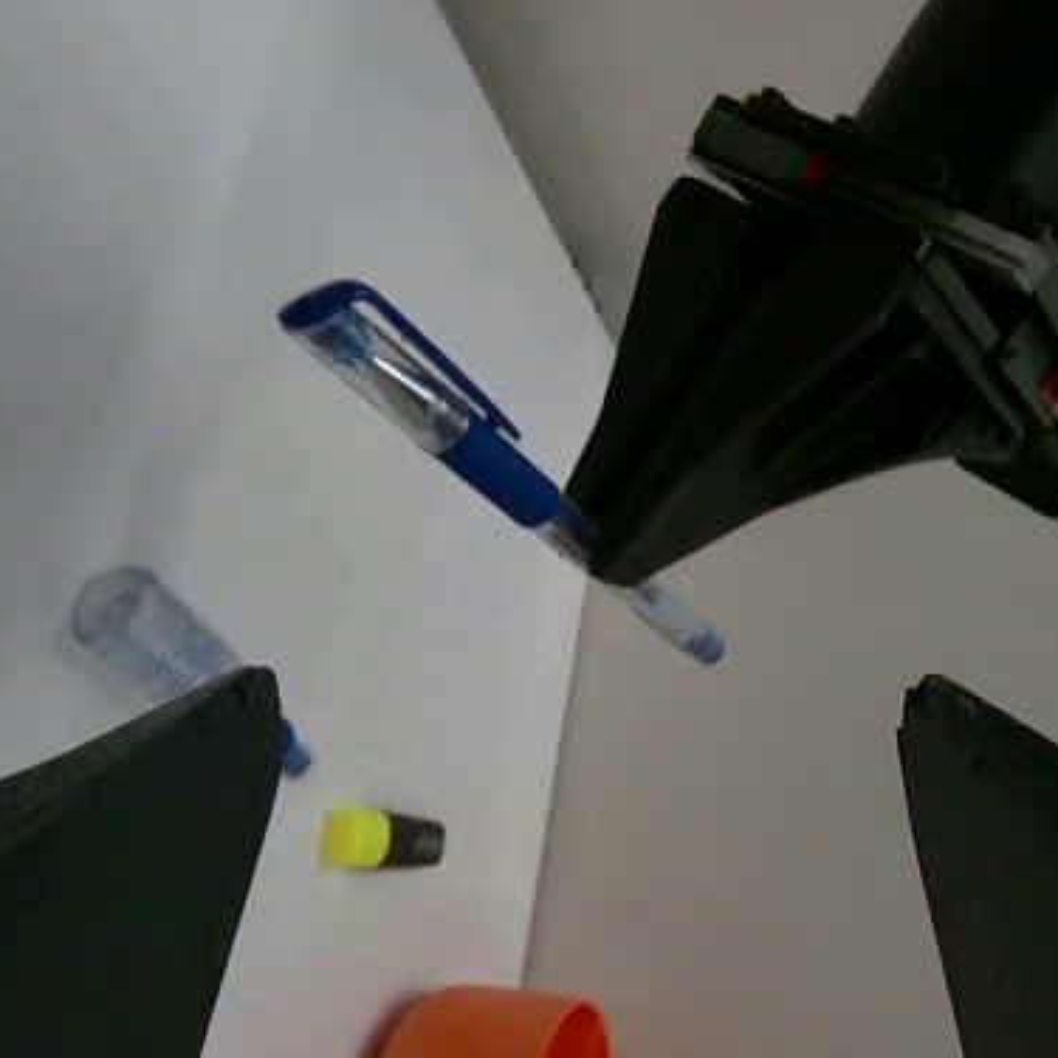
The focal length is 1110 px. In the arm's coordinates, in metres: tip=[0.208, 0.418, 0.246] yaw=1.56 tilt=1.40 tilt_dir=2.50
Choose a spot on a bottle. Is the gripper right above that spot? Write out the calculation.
Bottle: pixel (131, 619)
Where the gripper would land: left of the image
Error right in the image: about 0.157 m
Error up in the image: about 0.007 m
Image right, in the arm's axes = (cos(yaw), sin(yaw)) = (cos(1.56), sin(1.56)) = (0.011, 1.000)
Image up, in the arm's axes = (-sin(yaw), cos(yaw)) = (-1.000, 0.011)
Move = error right * image right + error up * image up = 0.157 * (0.011, 1.000) + 0.007 * (-1.000, 0.011) = (-0.005, 0.157) m
Goal = tip + move = (0.208, 0.418) + (-0.005, 0.157) = (0.203, 0.575) m
Length of the move = sqrt((-0.005)^2 + 0.157^2) = 0.157 m
Lined up (within 0.02 m)? 0.157 >= 0.02, so no
